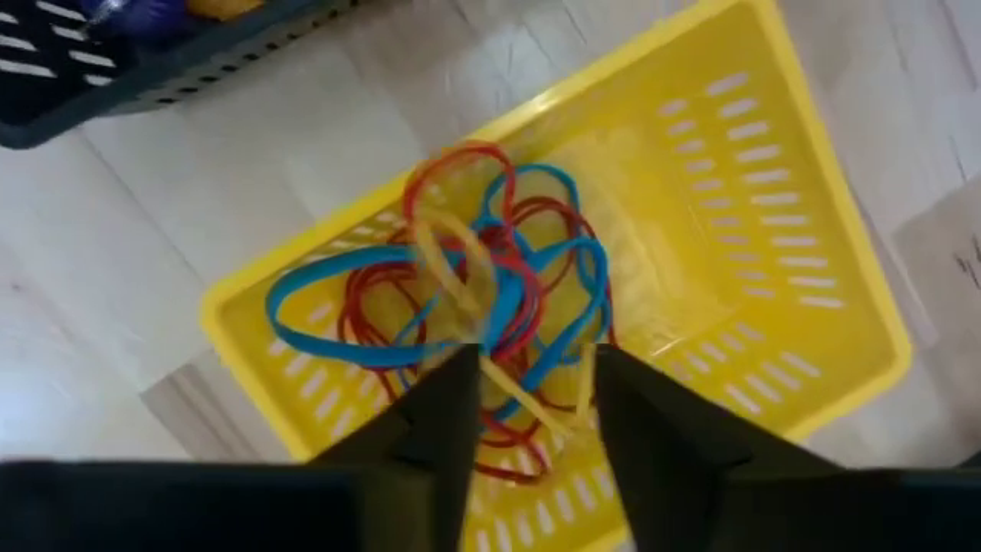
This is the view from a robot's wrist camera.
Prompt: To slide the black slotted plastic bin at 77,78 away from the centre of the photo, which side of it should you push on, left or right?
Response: right

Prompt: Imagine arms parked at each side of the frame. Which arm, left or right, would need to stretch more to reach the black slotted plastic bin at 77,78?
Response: right

